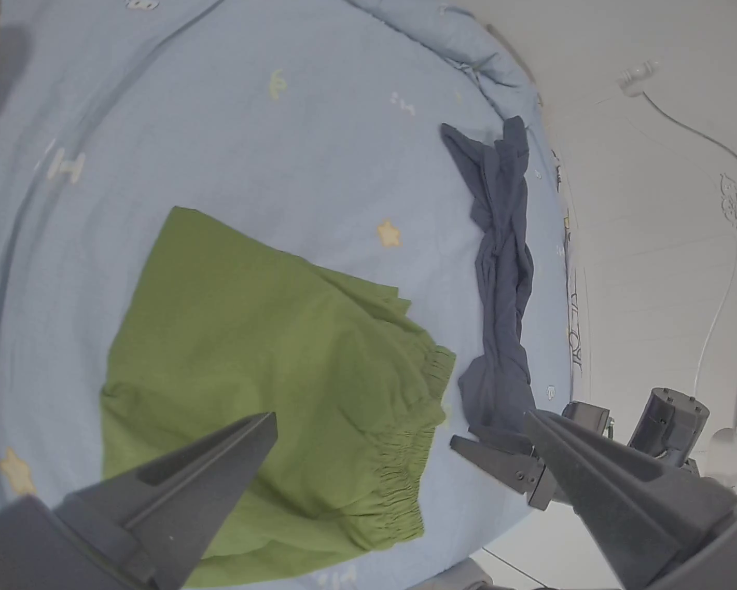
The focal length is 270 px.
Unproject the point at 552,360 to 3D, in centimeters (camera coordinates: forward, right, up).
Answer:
(52.7, 42.0, -15.5)

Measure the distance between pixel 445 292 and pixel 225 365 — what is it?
27.5cm

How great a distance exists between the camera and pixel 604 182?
0.64 metres

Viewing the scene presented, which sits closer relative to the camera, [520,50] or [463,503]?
[463,503]

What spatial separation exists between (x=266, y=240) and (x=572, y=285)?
2.663 feet

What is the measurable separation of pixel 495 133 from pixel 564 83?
95.3cm

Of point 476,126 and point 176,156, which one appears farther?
point 476,126

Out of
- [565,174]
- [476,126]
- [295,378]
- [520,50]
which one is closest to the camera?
[295,378]

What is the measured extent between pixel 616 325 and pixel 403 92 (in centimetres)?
76.9

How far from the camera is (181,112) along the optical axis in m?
0.19

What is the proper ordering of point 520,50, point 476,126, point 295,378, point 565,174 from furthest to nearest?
point 520,50
point 565,174
point 476,126
point 295,378

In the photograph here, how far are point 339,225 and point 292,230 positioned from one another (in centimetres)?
5.1

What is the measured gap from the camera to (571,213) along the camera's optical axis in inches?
29.05

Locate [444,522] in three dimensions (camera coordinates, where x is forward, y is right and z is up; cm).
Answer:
(28.8, 9.3, -30.8)

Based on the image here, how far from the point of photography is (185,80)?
0.642ft

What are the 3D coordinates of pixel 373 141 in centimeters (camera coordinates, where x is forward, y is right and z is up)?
(32.1, 0.3, 20.0)

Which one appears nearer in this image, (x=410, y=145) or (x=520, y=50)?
(x=410, y=145)

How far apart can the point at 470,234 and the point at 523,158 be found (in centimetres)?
24.8

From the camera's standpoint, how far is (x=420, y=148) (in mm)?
373

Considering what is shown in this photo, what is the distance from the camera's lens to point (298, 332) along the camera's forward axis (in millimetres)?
190

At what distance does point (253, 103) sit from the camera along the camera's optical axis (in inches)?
9.32

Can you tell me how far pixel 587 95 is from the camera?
2.333 ft

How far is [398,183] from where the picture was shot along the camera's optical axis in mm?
333
